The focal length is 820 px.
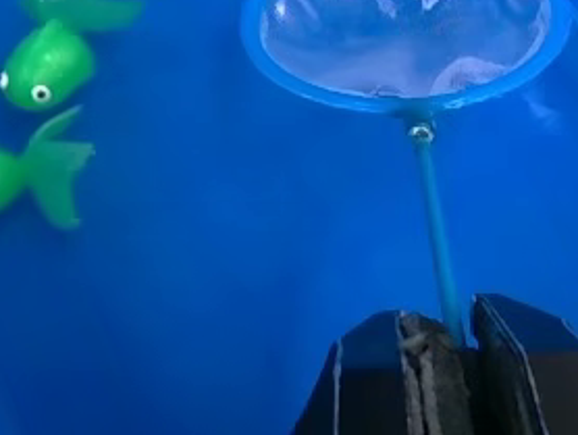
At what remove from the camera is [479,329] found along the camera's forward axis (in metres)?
0.08

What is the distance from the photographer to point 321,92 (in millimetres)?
181

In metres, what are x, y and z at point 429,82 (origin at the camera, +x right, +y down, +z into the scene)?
(0.031, -0.030, 0.181)

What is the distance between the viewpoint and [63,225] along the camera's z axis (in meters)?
0.20

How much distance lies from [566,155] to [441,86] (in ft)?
0.18

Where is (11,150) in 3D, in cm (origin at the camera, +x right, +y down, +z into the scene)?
(-6.6, -1.6, 20.5)

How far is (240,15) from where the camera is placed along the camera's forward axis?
0.728 ft

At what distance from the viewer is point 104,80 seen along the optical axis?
21.2 cm

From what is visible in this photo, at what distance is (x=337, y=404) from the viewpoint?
0.229 feet

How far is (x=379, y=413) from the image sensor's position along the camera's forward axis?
0.07m

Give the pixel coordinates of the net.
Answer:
[404,11]

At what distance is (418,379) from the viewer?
0.240 feet

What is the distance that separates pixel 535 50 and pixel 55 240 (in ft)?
0.39

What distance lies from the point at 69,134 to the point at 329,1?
70 millimetres

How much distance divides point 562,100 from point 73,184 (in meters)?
0.13
